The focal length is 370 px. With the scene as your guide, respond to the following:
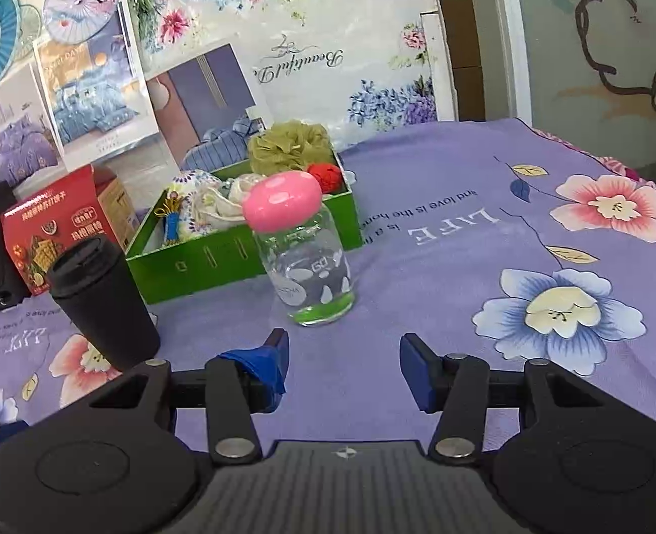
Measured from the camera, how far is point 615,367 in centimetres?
19.0

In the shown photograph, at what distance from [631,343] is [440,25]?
1.940 feet

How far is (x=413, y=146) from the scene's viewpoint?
1.908 feet

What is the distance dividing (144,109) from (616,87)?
3.350 feet

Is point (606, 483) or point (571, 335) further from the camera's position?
point (571, 335)

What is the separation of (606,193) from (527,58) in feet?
1.254

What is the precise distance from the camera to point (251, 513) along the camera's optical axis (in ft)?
0.144

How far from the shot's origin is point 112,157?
569 millimetres

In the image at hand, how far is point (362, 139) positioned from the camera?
0.619 meters

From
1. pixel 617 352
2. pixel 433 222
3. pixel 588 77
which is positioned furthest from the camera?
pixel 588 77

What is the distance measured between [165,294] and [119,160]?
0.326 m

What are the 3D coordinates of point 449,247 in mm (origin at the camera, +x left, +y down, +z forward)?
(-123, -19, 366)

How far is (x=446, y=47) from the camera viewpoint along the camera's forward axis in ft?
1.847

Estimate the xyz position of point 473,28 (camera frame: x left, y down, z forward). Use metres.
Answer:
(-0.617, -1.020, 1.287)

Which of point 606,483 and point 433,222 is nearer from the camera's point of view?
point 606,483

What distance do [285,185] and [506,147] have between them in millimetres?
412

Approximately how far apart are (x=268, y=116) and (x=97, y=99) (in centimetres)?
30.9

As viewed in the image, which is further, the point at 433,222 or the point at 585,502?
the point at 433,222

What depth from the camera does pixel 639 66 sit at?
608 mm

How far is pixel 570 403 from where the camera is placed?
69 mm

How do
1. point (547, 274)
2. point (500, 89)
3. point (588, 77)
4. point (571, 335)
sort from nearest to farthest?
point (571, 335) < point (547, 274) < point (588, 77) < point (500, 89)

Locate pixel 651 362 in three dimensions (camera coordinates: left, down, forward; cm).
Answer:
(-21.6, 6.9, 17.7)

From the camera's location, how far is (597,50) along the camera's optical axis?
581 mm
